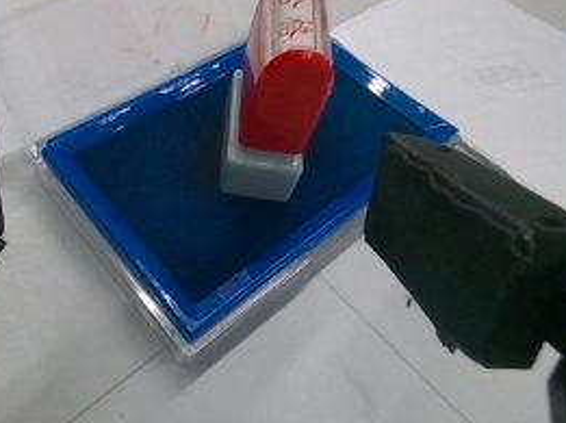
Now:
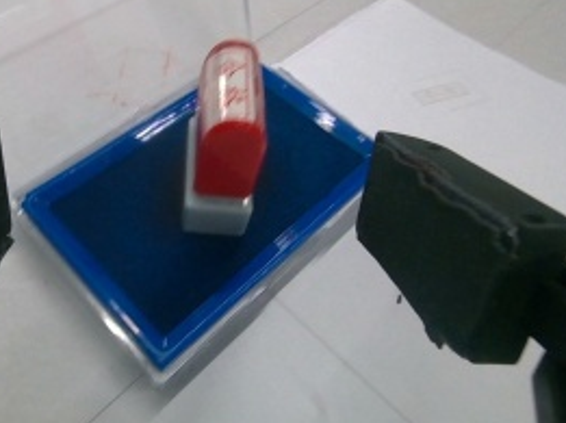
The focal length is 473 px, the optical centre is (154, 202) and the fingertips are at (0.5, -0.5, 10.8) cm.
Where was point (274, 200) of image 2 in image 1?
[323, 168]
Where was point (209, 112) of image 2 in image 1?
[265, 48]
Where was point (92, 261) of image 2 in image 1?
[117, 216]
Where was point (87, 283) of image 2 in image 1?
[111, 240]
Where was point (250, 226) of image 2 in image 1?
[296, 193]
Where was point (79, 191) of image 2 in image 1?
[106, 143]
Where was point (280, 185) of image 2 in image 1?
[331, 152]
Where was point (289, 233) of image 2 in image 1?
[339, 203]
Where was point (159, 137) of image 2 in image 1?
[196, 94]
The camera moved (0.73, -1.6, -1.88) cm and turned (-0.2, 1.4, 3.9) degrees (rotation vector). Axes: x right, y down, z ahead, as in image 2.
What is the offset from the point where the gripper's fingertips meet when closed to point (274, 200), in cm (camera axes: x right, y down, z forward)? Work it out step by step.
Same point in image 1: (323, 168)
Lens distortion: small
Without the rotation = (323, 168) rotated by (0.2, -1.4, -3.9) degrees = (307, 156)
Parallax in y = 156 - 200 = -44 px
Pixels from centre = 156 - 202 = -46 px
Depth = (focal length * move down - pixels from centre * move ahead) / parallax = (473 * (-1.6) - (-46) * (-1.88)) / (-44) = (-756.8 - 86.48) / (-44) = -843.28 / (-44) = 19.2 cm
Right of the camera = (x - centre x) * depth / focal length = (274 - 154) * 19.2 / 473 = 4.9 cm
Down from the camera = (y - centre y) * depth / focal length = (200 - 202) * 19.2 / 473 = -0.1 cm
From the fingertips = (right, down, depth) - fingertips = (4.9, -0.1, 19.2) - (0.5, -0.5, 10.8) = (4.4, 0.4, 8.4) cm
Would the fingertips close on that exact spot? no
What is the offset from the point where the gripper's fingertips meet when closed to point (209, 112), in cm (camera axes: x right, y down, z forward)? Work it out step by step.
Same point in image 1: (265, 48)
Lens distortion: small
Without the rotation = (265, 48) rotated by (0.2, -1.4, -3.9) degrees = (242, 40)
Parallax in y = 40 - 112 = -72 px
Pixels from centre = 40 - 202 = -162 px
Depth = (focal length * move down - pixels from centre * move ahead) / parallax = (473 * (-1.6) - (-162) * (-1.88)) / (-72) = (-756.8 - 304.56) / (-72) = -1061.36 / (-72) = 14.7 cm
Right of the camera = (x - centre x) * depth / focal length = (209 - 154) * 14.7 / 473 = 1.7 cm
Down from the camera = (y - centre y) * depth / focal length = (112 - 202) * 14.7 / 473 = -2.8 cm
From the fingertips = (right, down, depth) - fingertips = (1.7, -2.8, 14.7) - (0.5, -0.5, 10.8) = (1.2, -2.3, 3.9) cm
Would the fingertips close on that exact spot? no
